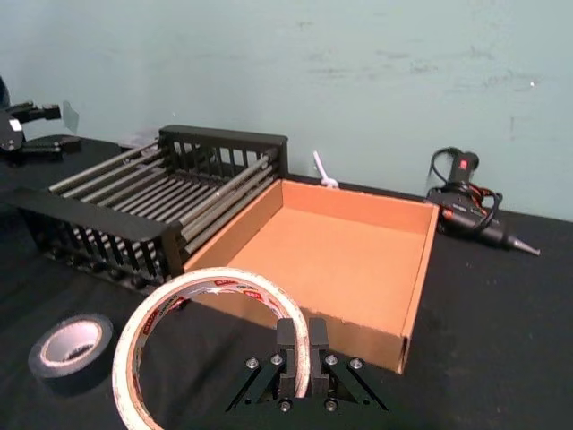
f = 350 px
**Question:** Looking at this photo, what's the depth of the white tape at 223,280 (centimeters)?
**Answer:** approx. 19.9 cm

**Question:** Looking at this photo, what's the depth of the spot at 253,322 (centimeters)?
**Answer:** approx. 31.1 cm

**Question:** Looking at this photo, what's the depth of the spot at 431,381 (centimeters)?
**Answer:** approx. 25.4 cm

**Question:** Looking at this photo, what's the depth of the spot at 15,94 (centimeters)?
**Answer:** approx. 89.0 cm

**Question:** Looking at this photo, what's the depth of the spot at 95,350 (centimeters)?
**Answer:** approx. 26.4 cm

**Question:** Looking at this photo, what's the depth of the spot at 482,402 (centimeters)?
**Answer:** approx. 23.8 cm

